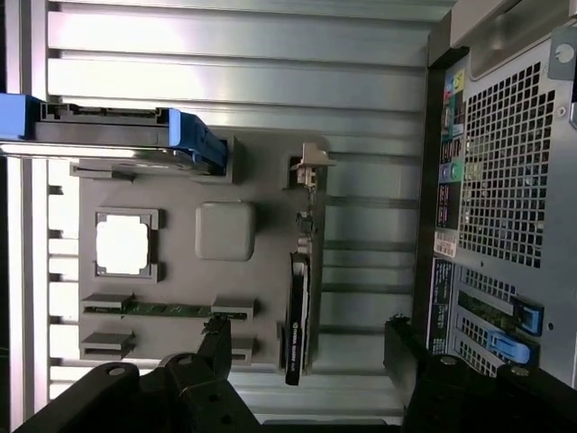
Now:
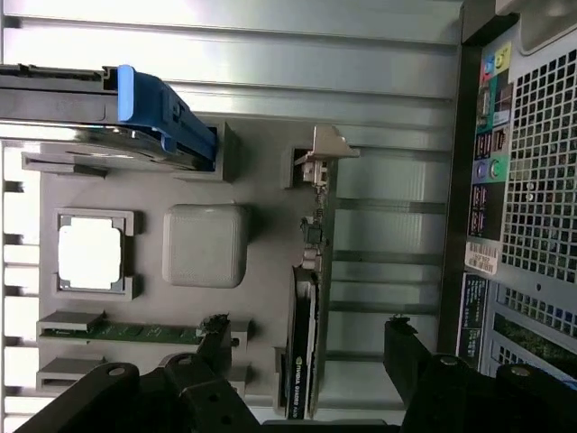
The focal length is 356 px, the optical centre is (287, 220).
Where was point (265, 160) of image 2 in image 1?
[266, 165]
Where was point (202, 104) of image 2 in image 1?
[213, 119]
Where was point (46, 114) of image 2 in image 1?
[117, 140]
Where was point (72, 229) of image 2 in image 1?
[108, 225]
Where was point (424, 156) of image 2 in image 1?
[399, 160]
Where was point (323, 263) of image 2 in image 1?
[313, 248]
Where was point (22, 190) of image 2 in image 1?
[62, 193]
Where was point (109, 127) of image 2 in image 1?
[160, 149]
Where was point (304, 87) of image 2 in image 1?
[298, 103]
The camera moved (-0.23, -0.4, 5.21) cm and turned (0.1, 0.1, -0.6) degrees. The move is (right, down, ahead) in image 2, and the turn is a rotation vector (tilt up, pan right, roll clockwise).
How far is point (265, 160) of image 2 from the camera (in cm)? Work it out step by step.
Match in image 1: (266, 165)
Lens distortion: small
Corrected for the turn = (266, 165) rotated by (-0.1, -0.1, 0.6) degrees = (266, 165)
Disparity in y = 165 − 160 = 5 px, too small to triangulate
Depth ≈ 26.3 cm
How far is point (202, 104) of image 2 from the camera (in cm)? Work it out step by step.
Match in image 1: (213, 119)
Lens distortion: small
Corrected for the turn = (213, 119) rotated by (-0.1, -0.1, 0.6) degrees = (213, 119)
Disparity in y = 119 − 104 = 15 px
Pixels from centre = 119 − 220 = -101 px
Depth = (focal length × move down − pixels from centre × move ahead) ÷ disparity = (356 × (-0.4) − (-101) × 5.21) ÷ 15 = (-142.4 − (-526.21)) ÷ 15 = 383.81 ÷ 15 = 25.6 cm
